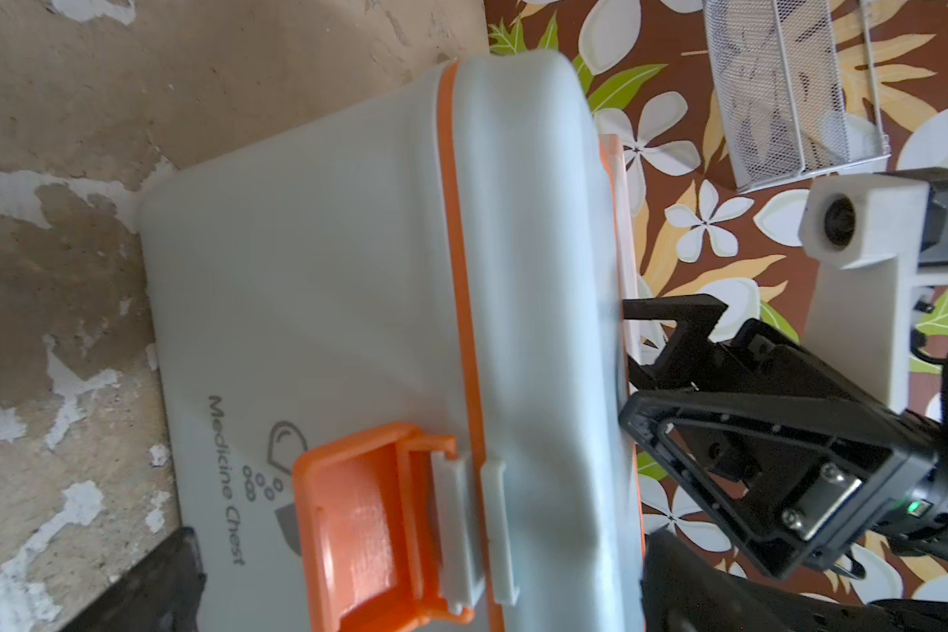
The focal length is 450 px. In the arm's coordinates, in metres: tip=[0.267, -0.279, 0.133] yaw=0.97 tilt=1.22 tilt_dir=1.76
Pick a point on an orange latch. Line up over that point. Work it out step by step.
Orange latch: pixel (369, 530)
Where the gripper would land: (358, 548)
Gap right in the picture ≈ 0.003 m
Gap up in the picture ≈ 0.003 m
Picture right, in the arm's axes = (cos(yaw), sin(yaw)) = (cos(0.97), sin(0.97)) = (0.565, 0.825)
Picture up, in the arm's axes = (-sin(yaw), cos(yaw)) = (-0.825, 0.565)
Move = gap right × picture right + gap up × picture up = 0.003 × (0.565, 0.825) + 0.003 × (-0.825, 0.565) = (-0.001, 0.004) m
Target = tip + move = (0.267, -0.279) + (-0.001, 0.004) = (0.266, -0.275) m
Distance to move = √((-0.001)² + 0.004²) = 0.004 m
Lined up before moving (within 0.02 m)? 0.004 < 0.02, so yes
